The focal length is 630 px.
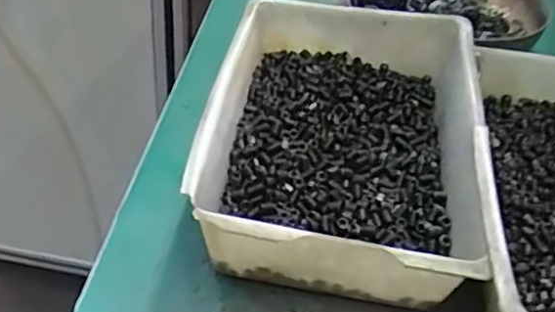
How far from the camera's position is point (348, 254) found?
0.901 ft

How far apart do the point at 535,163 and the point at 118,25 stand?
0.54m

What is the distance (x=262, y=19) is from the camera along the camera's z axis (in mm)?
416

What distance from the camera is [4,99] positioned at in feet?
2.64

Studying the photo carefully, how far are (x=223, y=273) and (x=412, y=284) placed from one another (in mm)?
90

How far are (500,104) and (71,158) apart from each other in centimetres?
60.7

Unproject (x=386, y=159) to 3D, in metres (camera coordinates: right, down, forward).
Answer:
(0.060, 0.002, 0.355)

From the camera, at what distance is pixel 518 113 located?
1.206 ft

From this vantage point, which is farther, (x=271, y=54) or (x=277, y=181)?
(x=271, y=54)

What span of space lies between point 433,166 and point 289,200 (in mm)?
90

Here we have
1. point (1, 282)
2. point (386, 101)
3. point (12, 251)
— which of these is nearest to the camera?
point (386, 101)

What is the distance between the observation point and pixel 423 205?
327 mm

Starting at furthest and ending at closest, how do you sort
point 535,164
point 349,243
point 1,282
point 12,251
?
point 1,282 > point 12,251 > point 535,164 > point 349,243

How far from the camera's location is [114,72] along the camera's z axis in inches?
31.07

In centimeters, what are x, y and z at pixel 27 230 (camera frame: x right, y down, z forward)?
(-39.1, 11.6, 97.5)

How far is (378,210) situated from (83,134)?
58.0 centimetres

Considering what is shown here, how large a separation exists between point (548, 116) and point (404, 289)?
0.15 m

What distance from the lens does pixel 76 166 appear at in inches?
33.04

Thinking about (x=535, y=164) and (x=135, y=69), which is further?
(x=135, y=69)

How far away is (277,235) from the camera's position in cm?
26.4

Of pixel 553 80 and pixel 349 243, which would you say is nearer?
pixel 349 243

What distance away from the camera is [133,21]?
74.1 cm

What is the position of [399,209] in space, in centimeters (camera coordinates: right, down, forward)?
(6.1, 2.7, 32.1)
